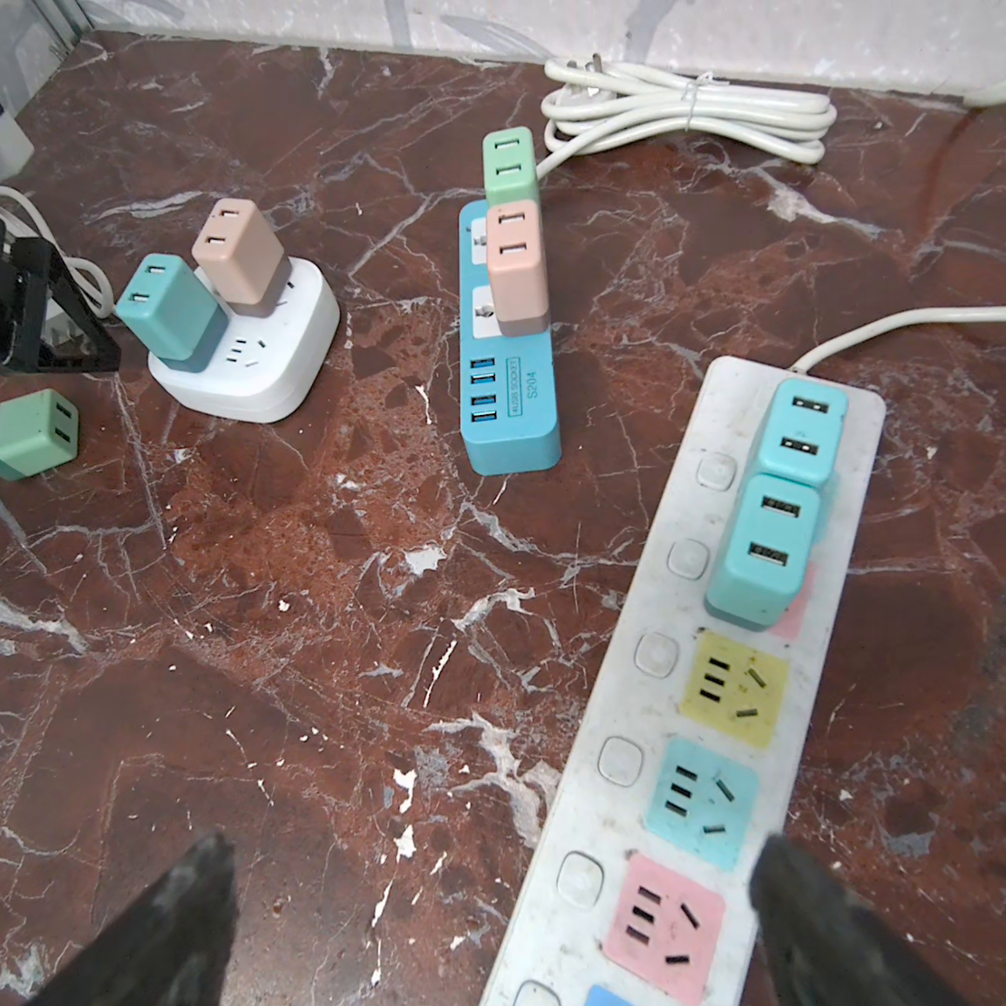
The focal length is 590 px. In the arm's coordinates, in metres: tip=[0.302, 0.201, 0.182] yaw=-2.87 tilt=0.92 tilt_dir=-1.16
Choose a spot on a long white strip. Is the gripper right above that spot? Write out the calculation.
Long white strip: at (732, 688)
Where the gripper would land: (551, 841)
Offset right in the image ~ 0.074 m
Offset up in the image ~ 0.050 m
Image right, in the arm's axes = (cos(yaw), sin(yaw)) = (cos(-2.87), sin(-2.87)) = (-0.963, -0.268)
Image up, in the arm's axes = (-sin(yaw), cos(yaw)) = (0.268, -0.963)
Move = offset right * image right + offset up * image up = 0.074 * (-0.963, -0.268) + 0.050 * (0.268, -0.963) = (-0.058, -0.068) m
New position = tip + move = (0.302, 0.201) + (-0.058, -0.068) = (0.244, 0.133) m
Length of the move = sqrt((-0.058)**2 + (-0.068)**2) = 0.089 m
Lined up (within 0.02 m)? 0.089 >= 0.02, so no
